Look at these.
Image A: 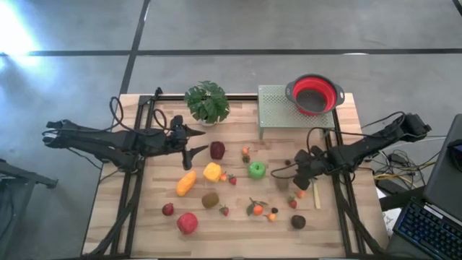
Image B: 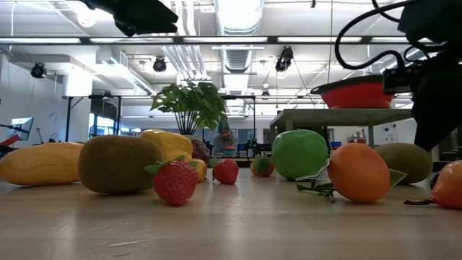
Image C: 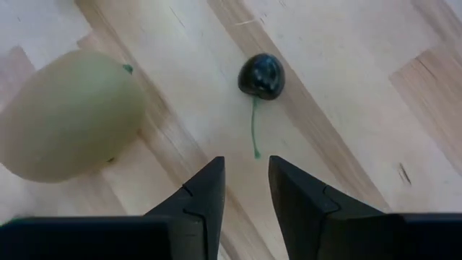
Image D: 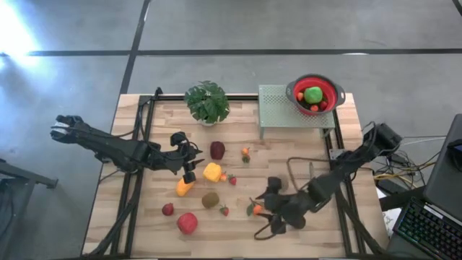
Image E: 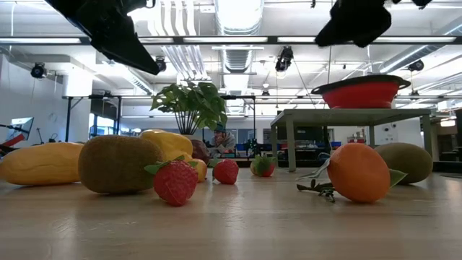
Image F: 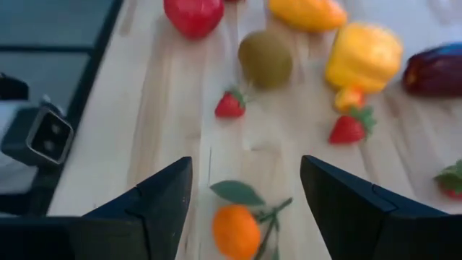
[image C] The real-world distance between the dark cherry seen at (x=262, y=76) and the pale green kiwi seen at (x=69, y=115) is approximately 4 in.
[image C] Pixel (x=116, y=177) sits 6 in from the camera.
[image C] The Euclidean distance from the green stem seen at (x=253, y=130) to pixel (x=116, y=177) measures 3 in.
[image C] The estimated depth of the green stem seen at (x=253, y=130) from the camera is 5 in.
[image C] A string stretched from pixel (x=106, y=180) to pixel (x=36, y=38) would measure 4 in.
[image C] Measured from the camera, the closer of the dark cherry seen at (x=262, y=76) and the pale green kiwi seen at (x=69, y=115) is the pale green kiwi.
